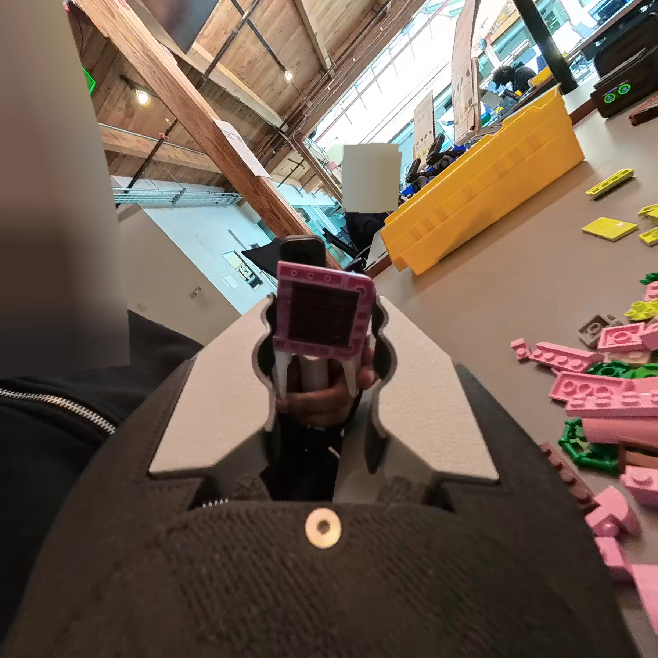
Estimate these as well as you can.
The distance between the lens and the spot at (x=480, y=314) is 28 centimetres.
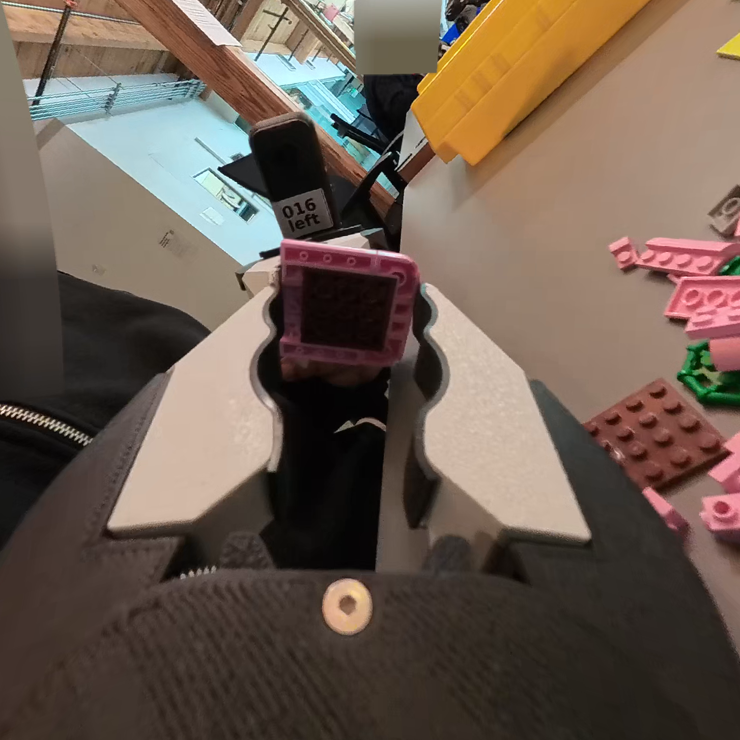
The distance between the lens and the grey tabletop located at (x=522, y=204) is 31 centimetres.
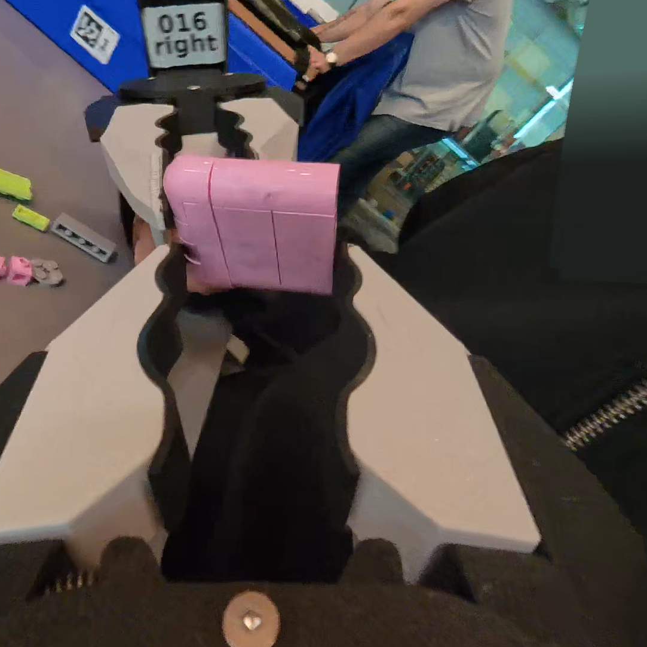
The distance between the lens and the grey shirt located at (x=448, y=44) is 173 centimetres.
